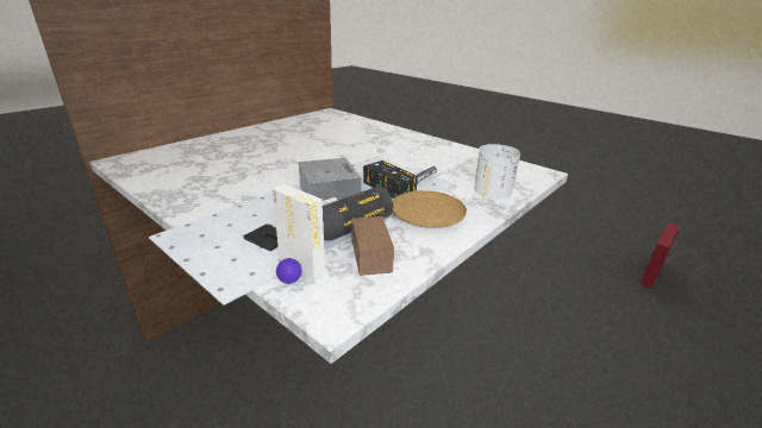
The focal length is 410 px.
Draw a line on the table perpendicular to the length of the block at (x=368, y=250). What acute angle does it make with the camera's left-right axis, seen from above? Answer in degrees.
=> 11
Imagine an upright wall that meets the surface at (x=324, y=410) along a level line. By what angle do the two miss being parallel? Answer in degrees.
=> 90
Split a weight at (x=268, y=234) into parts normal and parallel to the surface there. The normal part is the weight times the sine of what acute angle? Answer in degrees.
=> 88
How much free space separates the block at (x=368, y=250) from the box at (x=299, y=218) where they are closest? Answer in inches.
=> 2
